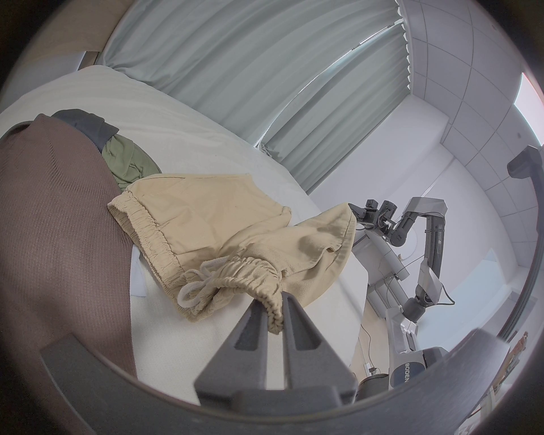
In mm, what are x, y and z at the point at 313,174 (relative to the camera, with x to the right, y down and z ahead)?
(616, -639, 2058)

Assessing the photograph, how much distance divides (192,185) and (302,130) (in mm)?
1516

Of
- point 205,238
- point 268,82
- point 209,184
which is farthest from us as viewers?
point 268,82

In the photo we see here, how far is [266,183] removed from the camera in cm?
68.5

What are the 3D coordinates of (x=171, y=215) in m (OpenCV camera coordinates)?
(-0.130, -0.003, 0.169)

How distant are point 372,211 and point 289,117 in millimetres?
1231

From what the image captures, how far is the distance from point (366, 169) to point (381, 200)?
539 millimetres

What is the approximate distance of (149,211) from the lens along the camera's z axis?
0.145m

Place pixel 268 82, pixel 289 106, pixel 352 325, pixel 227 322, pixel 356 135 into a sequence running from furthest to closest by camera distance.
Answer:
1. pixel 356 135
2. pixel 289 106
3. pixel 268 82
4. pixel 352 325
5. pixel 227 322

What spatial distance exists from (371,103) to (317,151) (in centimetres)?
101.2

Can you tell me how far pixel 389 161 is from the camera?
1815 millimetres

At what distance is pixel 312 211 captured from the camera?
1003 mm

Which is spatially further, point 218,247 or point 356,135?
point 356,135

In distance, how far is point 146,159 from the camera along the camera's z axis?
0.630 feet

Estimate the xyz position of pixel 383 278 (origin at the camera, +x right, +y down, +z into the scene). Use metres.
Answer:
(1.918, 1.039, 2.017)

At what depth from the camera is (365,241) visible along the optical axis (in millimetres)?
2189

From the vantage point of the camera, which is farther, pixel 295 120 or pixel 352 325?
pixel 295 120

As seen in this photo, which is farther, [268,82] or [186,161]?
[268,82]

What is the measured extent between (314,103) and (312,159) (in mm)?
736

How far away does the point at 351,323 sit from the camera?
0.358 metres

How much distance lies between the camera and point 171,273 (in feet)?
0.455

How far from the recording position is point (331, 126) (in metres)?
1.489

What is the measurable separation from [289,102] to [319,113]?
387 mm
